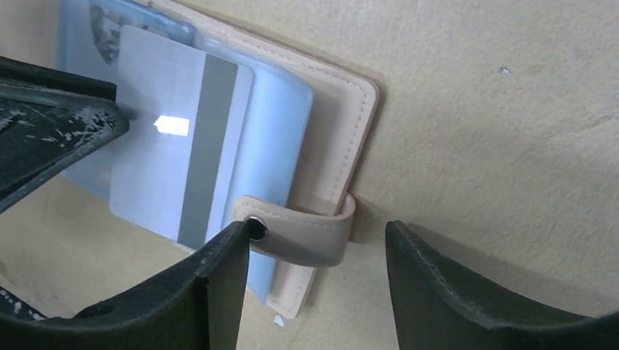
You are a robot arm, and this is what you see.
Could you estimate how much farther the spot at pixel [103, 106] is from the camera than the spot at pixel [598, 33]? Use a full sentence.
The spot at pixel [103, 106] is farther from the camera than the spot at pixel [598, 33] by 47 millimetres.
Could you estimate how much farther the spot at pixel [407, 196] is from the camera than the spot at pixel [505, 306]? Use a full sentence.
The spot at pixel [407, 196] is farther from the camera than the spot at pixel [505, 306] by 72 millimetres.
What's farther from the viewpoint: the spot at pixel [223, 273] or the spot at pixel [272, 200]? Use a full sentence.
As for the spot at pixel [223, 273] and the spot at pixel [272, 200], the farther away is the spot at pixel [272, 200].
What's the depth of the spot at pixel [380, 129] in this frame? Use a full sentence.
From the lens, the spot at pixel [380, 129] is about 143 millimetres away.
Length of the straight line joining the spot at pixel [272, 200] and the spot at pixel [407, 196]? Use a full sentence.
The Euclidean distance from the spot at pixel [272, 200] to the spot at pixel [407, 196] measures 50 millimetres.
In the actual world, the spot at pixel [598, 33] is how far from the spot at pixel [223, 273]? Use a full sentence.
The distance separating the spot at pixel [598, 33] and the spot at pixel [223, 273] is roughly 115 millimetres.
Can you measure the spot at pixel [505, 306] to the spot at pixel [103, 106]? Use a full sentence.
The spot at pixel [505, 306] and the spot at pixel [103, 106] sit about 144 millimetres from each other.
